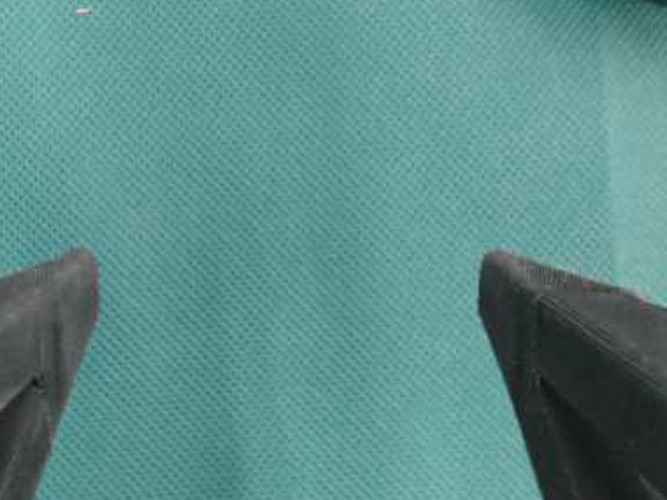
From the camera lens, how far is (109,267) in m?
0.205

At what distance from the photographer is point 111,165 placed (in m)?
0.206

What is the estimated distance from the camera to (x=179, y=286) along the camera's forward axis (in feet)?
0.676

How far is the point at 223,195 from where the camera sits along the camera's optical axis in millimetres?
207

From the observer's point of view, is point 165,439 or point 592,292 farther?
point 165,439

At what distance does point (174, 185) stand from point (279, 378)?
4.1 centimetres

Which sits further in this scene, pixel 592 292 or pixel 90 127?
pixel 90 127

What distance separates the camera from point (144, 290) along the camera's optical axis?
20.6 cm

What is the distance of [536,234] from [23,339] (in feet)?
0.356

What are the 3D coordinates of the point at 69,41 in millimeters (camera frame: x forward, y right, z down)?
(206, -49, -39)

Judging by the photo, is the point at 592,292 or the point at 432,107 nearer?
the point at 592,292

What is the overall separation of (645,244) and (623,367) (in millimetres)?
101

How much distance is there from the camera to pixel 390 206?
0.685 feet

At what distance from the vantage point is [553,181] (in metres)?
0.211

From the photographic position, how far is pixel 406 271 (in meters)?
0.209

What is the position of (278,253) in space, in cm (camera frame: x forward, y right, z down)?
(20.7, -1.0, 0.1)

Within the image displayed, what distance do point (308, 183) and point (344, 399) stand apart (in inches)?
1.59

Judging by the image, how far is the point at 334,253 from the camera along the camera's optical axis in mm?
208

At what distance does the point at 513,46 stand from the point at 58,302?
4.15 inches

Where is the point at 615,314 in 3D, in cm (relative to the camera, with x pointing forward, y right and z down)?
(13.0, 3.2, 0.7)

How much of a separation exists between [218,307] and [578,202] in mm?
69
